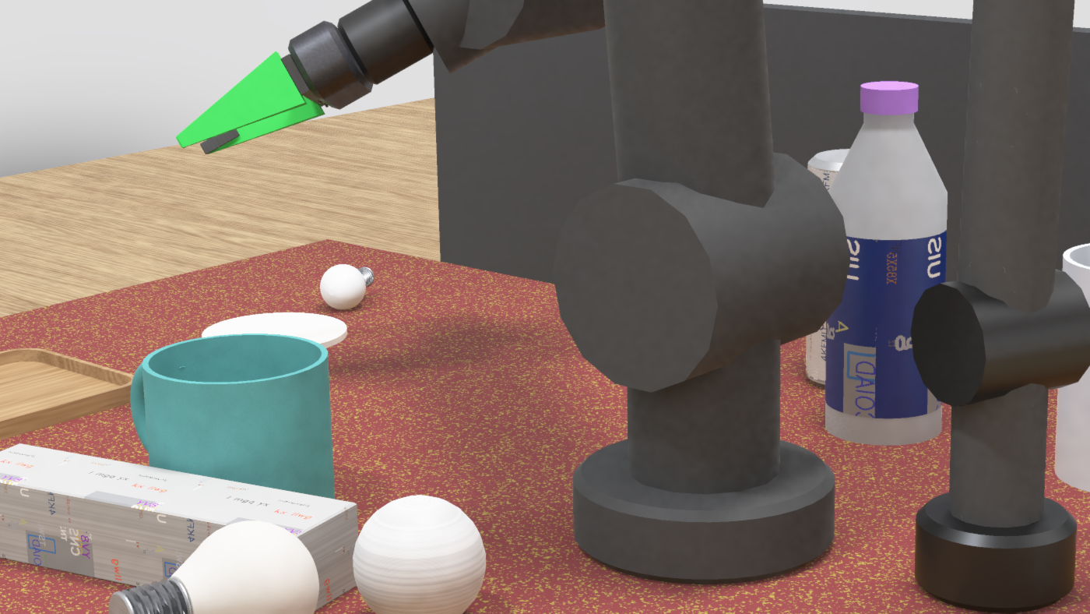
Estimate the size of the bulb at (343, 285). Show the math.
Actual size ≈ 3.0 cm
Edge pixels: (330, 306), (355, 268)
Size in pixels = √((355 − 330)² + (306 − 268)²) = 45 px
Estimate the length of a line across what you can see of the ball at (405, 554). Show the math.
Actual size ≈ 5.5 cm
Edge pixels: (353, 554), (485, 554)
Size in pixels = 485 − 353 = 132 px
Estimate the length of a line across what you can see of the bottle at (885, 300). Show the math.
Actual size ≈ 19.3 cm
Edge pixels: (883, 445), (890, 81)
Size in pixels = √((890 − 883)² + (445 − 81)²) = 364 px
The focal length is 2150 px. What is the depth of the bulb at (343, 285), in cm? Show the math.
Distance = focal length × actual size / size in pixels = 2150 × 3.0 / 45 = 143.3 cm
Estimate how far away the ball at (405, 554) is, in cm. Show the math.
Distance = focal length × actual size / size in pixels = 2150 × 5.5 / 132 = 89.6 cm
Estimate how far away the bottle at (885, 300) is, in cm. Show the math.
Distance = focal length × actual size / size in pixels = 2150 × 19.3 / 364 = 114.0 cm
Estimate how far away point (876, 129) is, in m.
1.121
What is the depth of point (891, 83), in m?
1.133
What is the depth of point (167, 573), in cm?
95.9
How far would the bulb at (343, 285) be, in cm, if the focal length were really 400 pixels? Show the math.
Distance = focal length × actual size / size in pixels = 400 × 3.0 / 45 = 26.7 cm
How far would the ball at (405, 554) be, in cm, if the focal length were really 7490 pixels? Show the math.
Distance = focal length × actual size / size in pixels = 7490 × 5.5 / 132 = 312.1 cm
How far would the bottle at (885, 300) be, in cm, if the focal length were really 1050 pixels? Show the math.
Distance = focal length × actual size / size in pixels = 1050 × 19.3 / 364 = 55.7 cm
